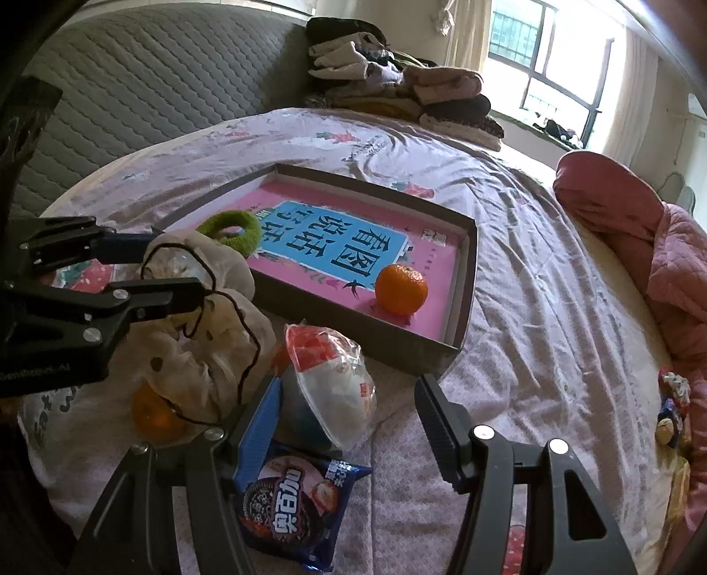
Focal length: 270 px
For a loop over y counting down from height-1 in top-left-origin pixel coordinates, which is reached first, the blue packet at x=290, y=511 or the orange at x=401, y=286? the blue packet
Sweeping your gaze up the frame from its lower edge, which would you notice first, the blue packet at x=290, y=511 or the orange at x=401, y=286? the blue packet
If the wrist camera were aimed at the orange at x=401, y=286, which way should it pan to aim at the blue packet at x=290, y=511, left or right? left
Does nudging the orange at x=401, y=286 on its right side, as the camera sees it, move it closer or farther, relative to the blue packet at x=290, y=511? closer
